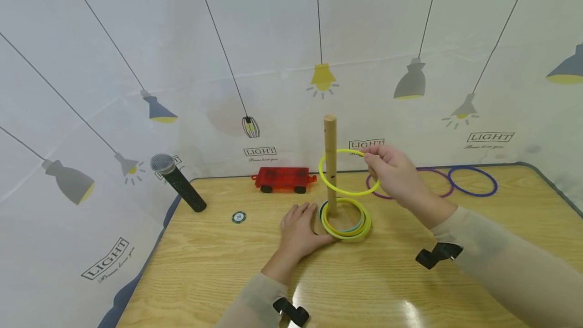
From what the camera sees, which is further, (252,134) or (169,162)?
(252,134)

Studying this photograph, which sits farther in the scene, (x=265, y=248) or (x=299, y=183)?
(x=299, y=183)

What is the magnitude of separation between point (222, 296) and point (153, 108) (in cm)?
50.1

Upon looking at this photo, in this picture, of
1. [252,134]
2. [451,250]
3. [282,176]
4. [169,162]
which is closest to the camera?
[451,250]

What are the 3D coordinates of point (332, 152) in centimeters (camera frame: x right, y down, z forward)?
(7.1, -2.3, 39.0)

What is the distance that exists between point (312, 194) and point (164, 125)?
442 millimetres

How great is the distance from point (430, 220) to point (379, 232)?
0.21 meters

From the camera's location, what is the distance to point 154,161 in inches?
20.13

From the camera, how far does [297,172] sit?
682mm

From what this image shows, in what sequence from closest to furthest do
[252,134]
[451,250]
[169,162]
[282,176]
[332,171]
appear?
[451,250]
[332,171]
[169,162]
[252,134]
[282,176]

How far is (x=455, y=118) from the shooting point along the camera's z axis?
1.754 ft

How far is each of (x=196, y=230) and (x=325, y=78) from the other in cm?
53.3

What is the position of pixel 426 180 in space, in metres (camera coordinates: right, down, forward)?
(0.366, 0.050, 0.615)

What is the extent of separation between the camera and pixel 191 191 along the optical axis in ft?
1.99

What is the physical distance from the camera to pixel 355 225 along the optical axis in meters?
0.55

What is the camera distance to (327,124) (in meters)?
0.34

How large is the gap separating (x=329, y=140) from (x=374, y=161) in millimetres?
99

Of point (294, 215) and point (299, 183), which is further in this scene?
point (299, 183)

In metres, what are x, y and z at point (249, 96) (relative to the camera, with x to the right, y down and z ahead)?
(-0.096, -0.176, 0.529)

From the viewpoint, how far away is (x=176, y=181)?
1.837ft

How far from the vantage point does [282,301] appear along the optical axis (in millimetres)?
417

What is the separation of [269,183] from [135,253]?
1.194 ft

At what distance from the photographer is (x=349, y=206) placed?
597 mm
